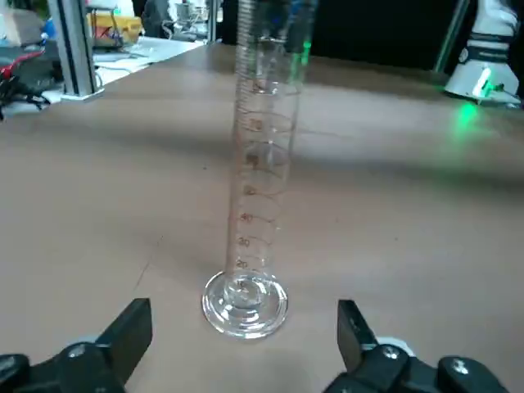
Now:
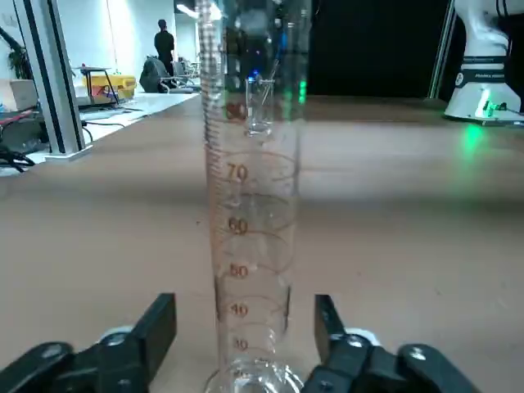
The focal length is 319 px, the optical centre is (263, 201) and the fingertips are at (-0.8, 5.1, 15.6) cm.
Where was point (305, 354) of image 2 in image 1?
[285, 278]
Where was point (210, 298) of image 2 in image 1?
[220, 226]
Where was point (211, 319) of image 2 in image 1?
[221, 241]
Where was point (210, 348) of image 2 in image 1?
[217, 260]
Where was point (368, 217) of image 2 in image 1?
[355, 177]
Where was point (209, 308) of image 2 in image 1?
[214, 233]
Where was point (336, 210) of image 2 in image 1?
[328, 168]
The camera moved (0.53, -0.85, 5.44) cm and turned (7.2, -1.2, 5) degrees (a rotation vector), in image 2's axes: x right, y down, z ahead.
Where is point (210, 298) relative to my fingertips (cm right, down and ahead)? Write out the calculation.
Match in image 1: (220, 226)
Lens distortion: small
With the camera's turn undone = (220, 226) rotated by (-7.2, 1.2, -5) degrees = (230, 270)
Disparity in y = 270 - 298 = -28 px
Pixels from centre = 270 - 201 = 69 px
Depth = (focal length * move down - pixels from centre * move ahead) / disparity = (319 * (-0.85) - 69 * 5.44) / (-28) = (-271.15 - 375.36) / (-28) = -646.51 / (-28) = 23.1 cm
Right of the camera = (x - centre x) * depth / focal length = (210 - 263) * 23.1 / 319 = -3.8 cm
Down from the camera = (y - centre y) * depth / focal length = (298 - 201) * 23.1 / 319 = 7.0 cm
Offset = (right, down, depth) - fingertips = (-3.8, 7.0, 23.1) - (-0.8, 5.1, 15.6) = (-3.0, 1.9, 7.5) cm
Between the fingers? no
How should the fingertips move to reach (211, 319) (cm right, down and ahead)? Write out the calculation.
Match in image 1: (221, 241)
Lens distortion: small
With the camera's turn undone = (221, 241) rotated by (-7.2, 1.2, -5) degrees = (232, 286)
Disparity in y = 286 - 319 = -33 px
Pixels from centre = 286 - 201 = 85 px
Depth = (focal length * move down - pixels from centre * move ahead) / disparity = (319 * (-0.85) - 85 * 5.44) / (-33) = (-271.15 - 462.4) / (-33) = -733.55 / (-33) = 22.2 cm
Right of the camera = (x - centre x) * depth / focal length = (211 - 263) * 22.2 / 319 = -3.6 cm
Down from the camera = (y - centre y) * depth / focal length = (319 - 201) * 22.2 / 319 = 8.2 cm
Offset = (right, down, depth) - fingertips = (-3.6, 8.2, 22.2) - (-0.8, 5.1, 15.6) = (-2.8, 3.1, 6.6) cm
Between the fingers? no
